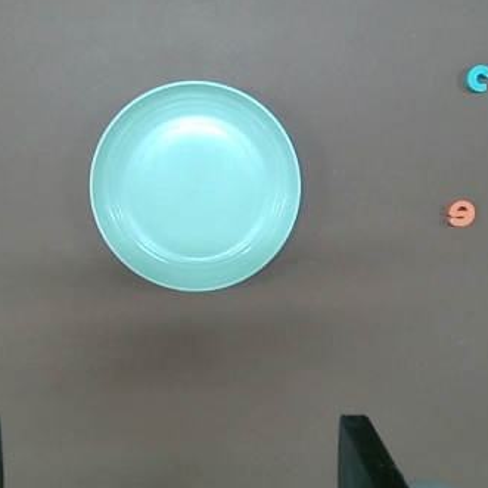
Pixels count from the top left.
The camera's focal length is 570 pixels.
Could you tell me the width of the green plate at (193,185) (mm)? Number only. 198
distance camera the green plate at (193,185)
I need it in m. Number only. 0.552
